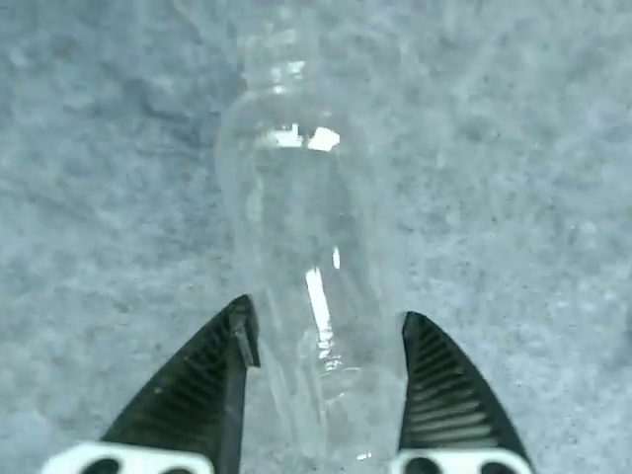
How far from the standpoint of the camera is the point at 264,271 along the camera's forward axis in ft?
0.444

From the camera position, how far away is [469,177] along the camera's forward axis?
13.1cm

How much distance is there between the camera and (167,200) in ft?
0.427

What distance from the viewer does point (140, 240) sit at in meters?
0.134

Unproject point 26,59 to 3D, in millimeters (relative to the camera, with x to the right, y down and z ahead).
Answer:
(-79, -47, 117)

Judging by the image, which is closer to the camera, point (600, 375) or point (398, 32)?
point (398, 32)

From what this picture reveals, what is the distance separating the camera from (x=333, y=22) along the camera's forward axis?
11.7cm

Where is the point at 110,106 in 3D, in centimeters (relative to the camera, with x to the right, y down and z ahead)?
(-5.9, -3.6, 12.2)

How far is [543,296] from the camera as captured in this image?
0.472ft

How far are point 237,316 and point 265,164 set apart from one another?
0.044 metres

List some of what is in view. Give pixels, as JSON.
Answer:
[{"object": "clear cylindrical bottle", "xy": [302, 197]}]

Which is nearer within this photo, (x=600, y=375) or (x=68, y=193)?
(x=68, y=193)

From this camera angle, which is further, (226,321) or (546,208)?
(546,208)

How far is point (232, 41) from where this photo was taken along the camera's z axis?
11.7cm

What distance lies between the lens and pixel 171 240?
0.134 metres

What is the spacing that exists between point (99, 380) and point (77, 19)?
11.0 centimetres

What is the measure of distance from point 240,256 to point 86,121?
5.6 centimetres
